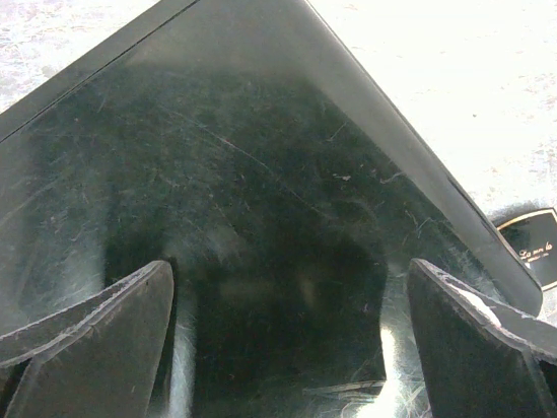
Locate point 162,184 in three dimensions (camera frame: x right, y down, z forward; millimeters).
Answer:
(-41, -9, 157)

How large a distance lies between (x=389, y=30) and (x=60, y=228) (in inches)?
12.73

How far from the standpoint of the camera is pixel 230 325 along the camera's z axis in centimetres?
15.5

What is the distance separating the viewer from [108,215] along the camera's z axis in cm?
15.4

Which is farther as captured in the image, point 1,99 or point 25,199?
point 1,99

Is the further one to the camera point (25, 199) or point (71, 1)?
point (71, 1)

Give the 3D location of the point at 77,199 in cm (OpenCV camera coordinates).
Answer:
(-6.9, -0.3, 15.3)

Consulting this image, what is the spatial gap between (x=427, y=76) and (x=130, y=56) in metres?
0.29

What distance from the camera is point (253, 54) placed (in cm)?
16.6

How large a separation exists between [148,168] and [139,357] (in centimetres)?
6.7

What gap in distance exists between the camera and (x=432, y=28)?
15.01 inches

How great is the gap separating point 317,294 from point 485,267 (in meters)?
0.07

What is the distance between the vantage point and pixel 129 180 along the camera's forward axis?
6.12 inches

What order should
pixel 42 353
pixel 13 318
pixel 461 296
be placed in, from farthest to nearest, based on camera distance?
pixel 13 318 → pixel 461 296 → pixel 42 353

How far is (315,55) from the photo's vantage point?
0.17m

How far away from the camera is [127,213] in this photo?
15.5 cm

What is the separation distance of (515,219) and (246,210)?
285mm

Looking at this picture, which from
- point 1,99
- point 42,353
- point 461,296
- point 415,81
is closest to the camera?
point 42,353

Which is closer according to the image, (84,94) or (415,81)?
(84,94)

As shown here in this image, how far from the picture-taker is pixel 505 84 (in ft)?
1.26

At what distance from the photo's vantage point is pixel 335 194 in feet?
0.54

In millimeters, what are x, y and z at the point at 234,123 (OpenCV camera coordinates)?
(-16, -31, 162)

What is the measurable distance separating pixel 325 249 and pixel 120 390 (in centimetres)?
8.4
